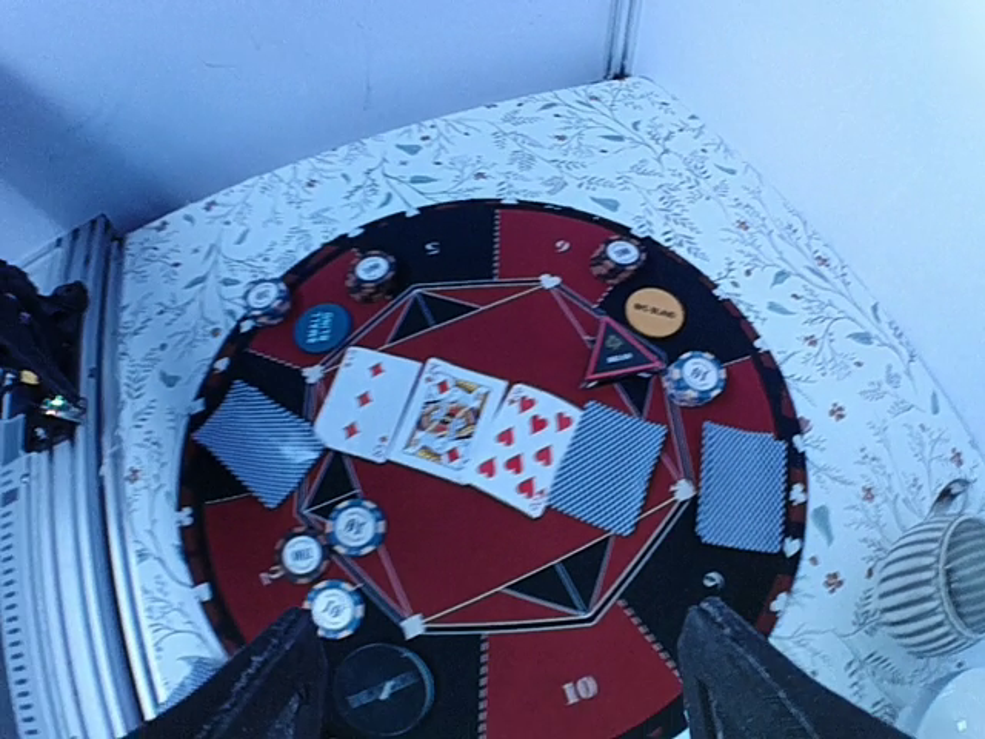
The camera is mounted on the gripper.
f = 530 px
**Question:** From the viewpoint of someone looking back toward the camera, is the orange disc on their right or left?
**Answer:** left

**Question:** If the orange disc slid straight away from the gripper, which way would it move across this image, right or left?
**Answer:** right

